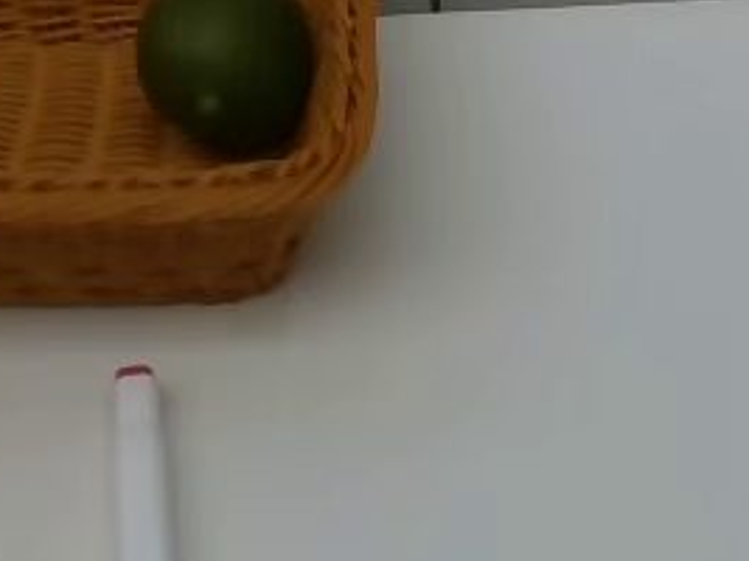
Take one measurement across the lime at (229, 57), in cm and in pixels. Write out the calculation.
True size ≈ 5.7 cm
Endpoints: (138, 57), (315, 57)
Size in the image = 315 − 138 = 177 px
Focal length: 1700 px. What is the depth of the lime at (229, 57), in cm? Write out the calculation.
Depth = focal length × true size / size in the image = 1700 × 5.7 / 177 = 54.7 cm
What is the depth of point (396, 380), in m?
0.522
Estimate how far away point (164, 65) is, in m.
0.551
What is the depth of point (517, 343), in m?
0.533
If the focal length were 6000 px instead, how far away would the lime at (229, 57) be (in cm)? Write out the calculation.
Depth = focal length × true size / size in the image = 6000 × 5.7 / 177 = 193.2 cm
